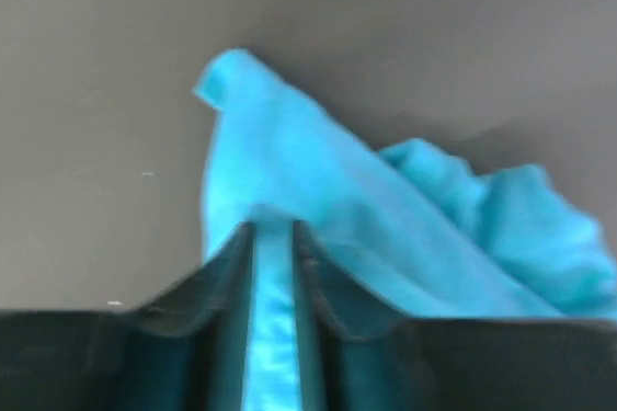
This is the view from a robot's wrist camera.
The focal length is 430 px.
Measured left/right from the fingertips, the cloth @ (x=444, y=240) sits 5.9 cm to the right.
